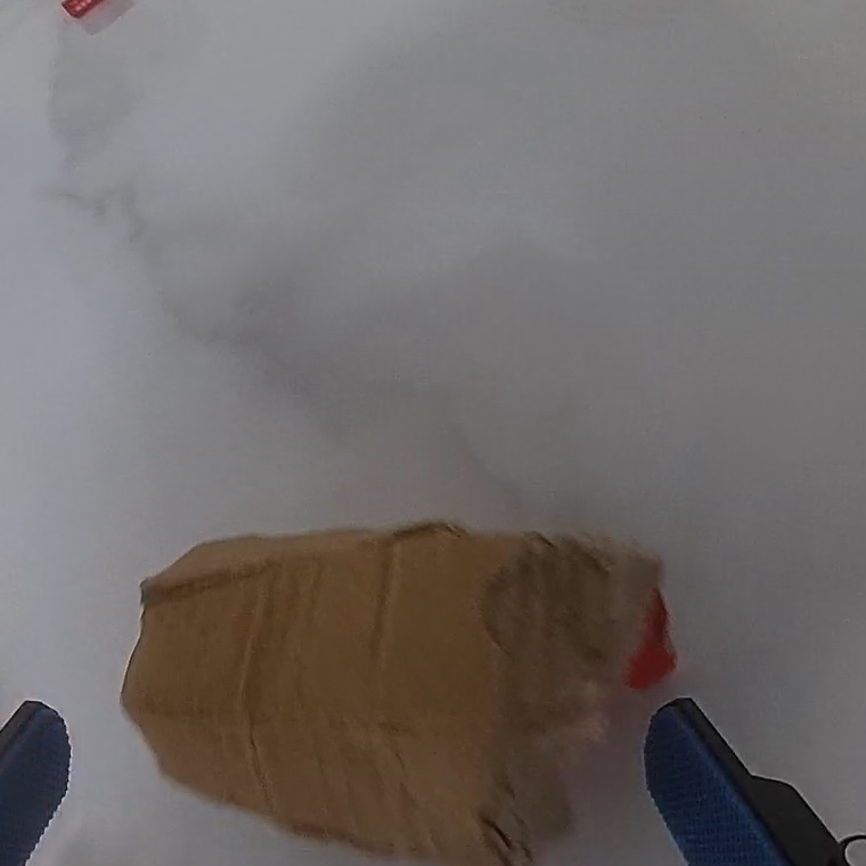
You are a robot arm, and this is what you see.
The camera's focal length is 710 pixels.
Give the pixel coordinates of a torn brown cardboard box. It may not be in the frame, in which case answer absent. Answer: (378,683)
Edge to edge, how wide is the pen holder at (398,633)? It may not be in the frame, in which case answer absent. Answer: absent
